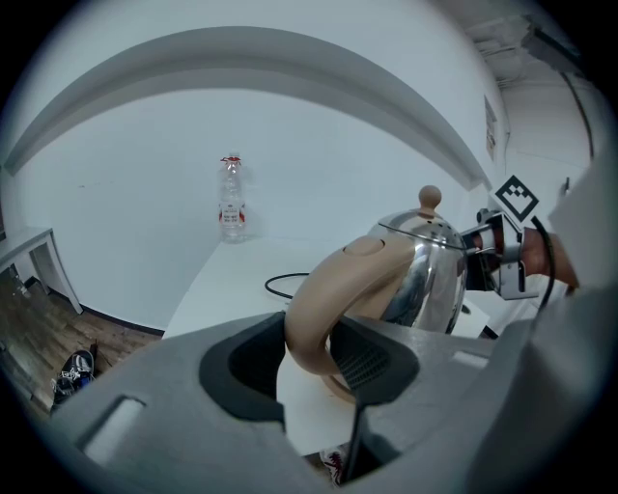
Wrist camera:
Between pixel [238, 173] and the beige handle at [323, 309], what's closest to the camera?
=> the beige handle at [323, 309]
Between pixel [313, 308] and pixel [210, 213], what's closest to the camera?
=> pixel [313, 308]
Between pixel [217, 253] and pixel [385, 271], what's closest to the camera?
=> pixel [385, 271]
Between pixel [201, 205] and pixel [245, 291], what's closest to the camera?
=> pixel [245, 291]
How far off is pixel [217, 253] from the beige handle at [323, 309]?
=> about 17.6 inches
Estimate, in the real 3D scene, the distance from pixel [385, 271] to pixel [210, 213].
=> about 23.2 inches
